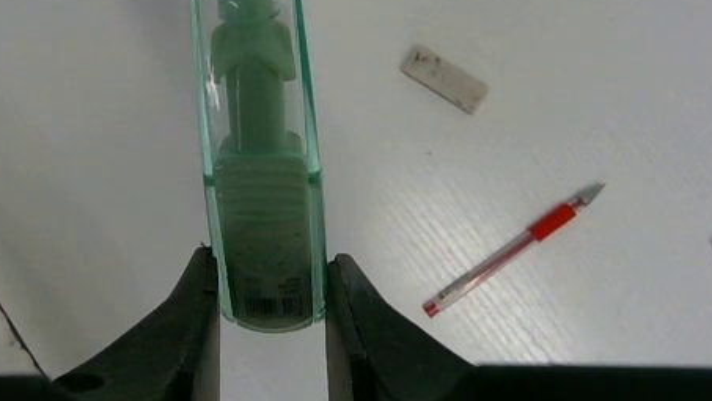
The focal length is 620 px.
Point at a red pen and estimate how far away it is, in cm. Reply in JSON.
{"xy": [566, 211], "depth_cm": 38.8}
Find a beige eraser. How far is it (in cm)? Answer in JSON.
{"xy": [447, 79], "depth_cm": 39.9}
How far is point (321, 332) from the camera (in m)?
0.413
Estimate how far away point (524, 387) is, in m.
0.037
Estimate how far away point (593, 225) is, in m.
0.392
